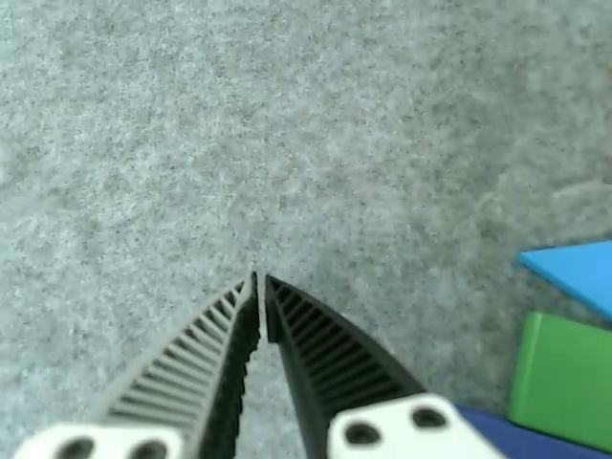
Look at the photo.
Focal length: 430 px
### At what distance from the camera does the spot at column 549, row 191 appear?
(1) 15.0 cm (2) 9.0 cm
1

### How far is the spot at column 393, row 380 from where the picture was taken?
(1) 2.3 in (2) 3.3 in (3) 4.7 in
2

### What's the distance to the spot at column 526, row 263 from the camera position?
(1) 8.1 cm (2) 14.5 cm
2

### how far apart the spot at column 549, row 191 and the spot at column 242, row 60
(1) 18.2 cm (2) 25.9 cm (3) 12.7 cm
3

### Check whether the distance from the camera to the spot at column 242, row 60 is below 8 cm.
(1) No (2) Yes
1

